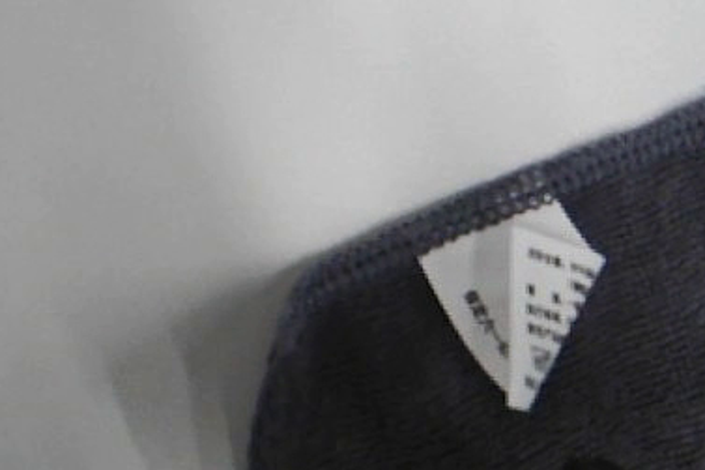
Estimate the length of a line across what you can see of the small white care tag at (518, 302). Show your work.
Actual span ≈ 2.6 cm
Endpoints: (465, 340), (592, 251)
Apparent span = √((592 − 465)² + (340 − 251)²) = 155 px
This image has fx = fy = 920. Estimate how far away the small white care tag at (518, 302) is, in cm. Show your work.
Depth = focal length × actual span / apparent span = 920 × 2.6 / 155 = 15.4 cm
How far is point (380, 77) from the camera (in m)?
0.142
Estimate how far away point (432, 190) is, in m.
0.145
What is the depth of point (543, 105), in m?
0.149
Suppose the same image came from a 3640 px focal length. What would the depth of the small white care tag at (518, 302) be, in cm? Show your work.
Depth = focal length × actual span / apparent span = 3640 × 2.6 / 155 = 61.1 cm
